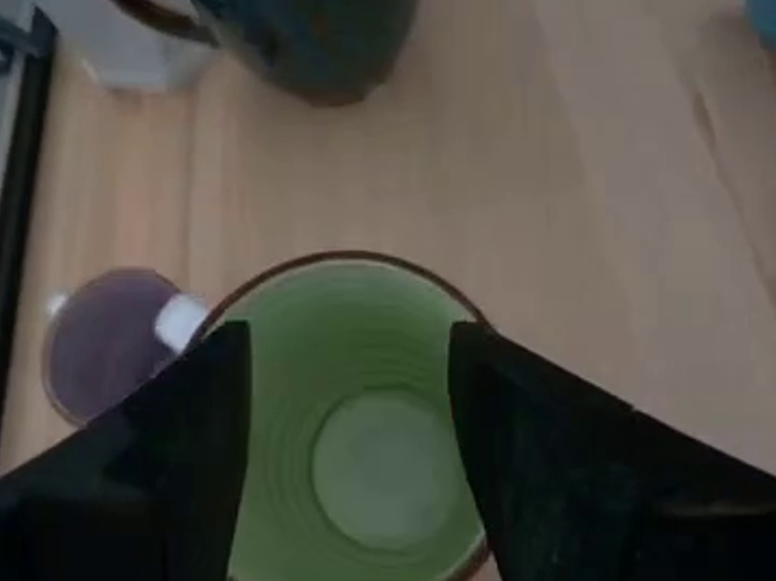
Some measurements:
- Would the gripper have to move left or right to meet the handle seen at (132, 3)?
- Left
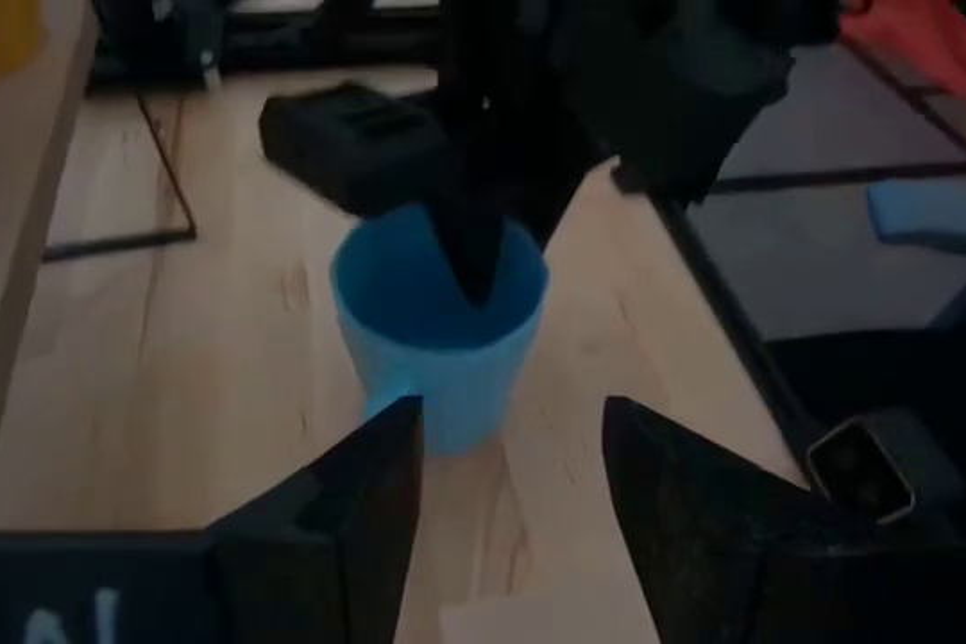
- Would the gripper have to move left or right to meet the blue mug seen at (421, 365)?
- Left
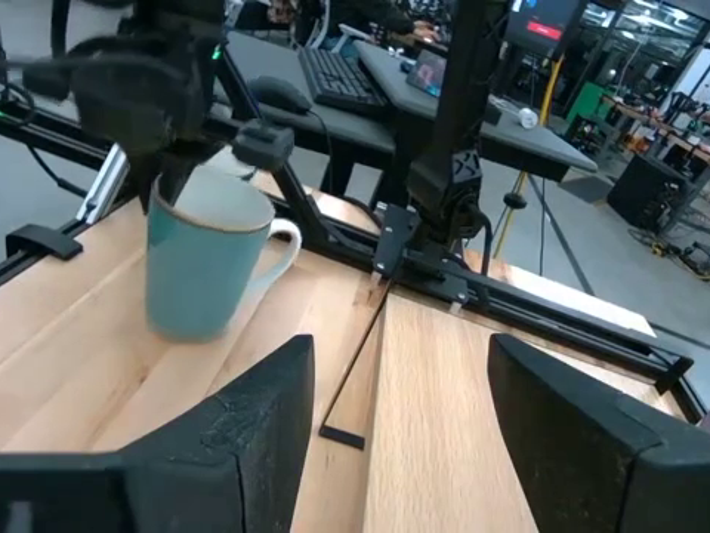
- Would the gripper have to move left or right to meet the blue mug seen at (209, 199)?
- Left
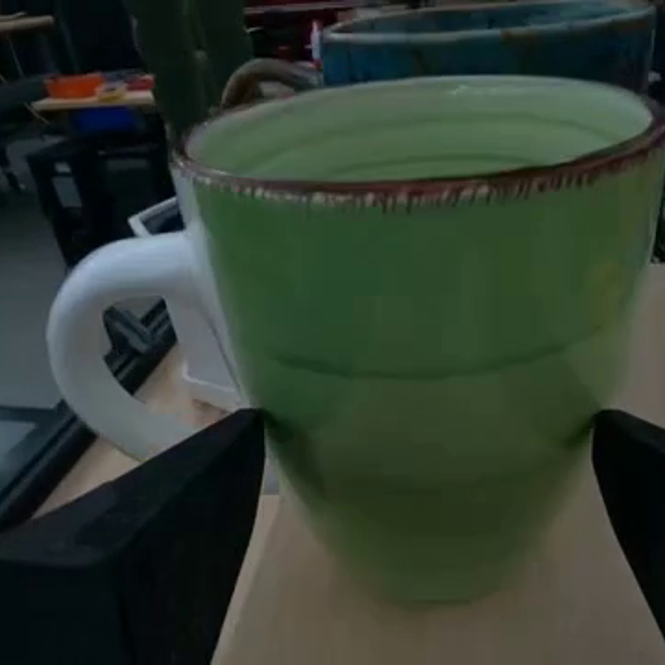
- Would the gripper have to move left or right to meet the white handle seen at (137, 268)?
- Left
